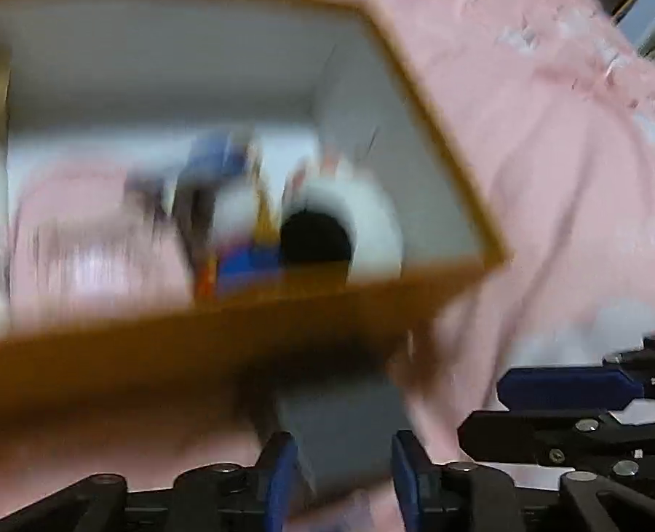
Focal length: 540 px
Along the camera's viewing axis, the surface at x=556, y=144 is 37.4 centimeters out.
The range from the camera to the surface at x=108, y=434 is 24.0 centimeters.
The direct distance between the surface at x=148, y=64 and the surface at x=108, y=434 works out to 23.3 centimeters.
